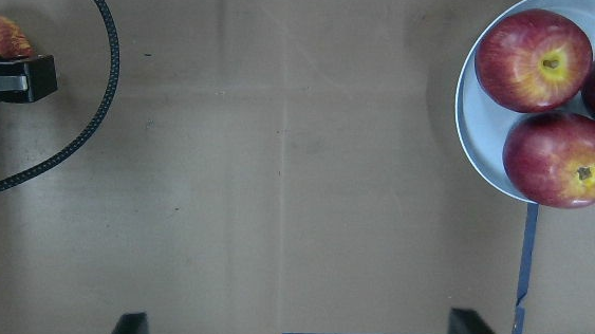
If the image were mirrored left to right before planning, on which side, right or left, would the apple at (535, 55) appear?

Left.

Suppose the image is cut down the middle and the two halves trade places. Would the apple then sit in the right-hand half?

No.

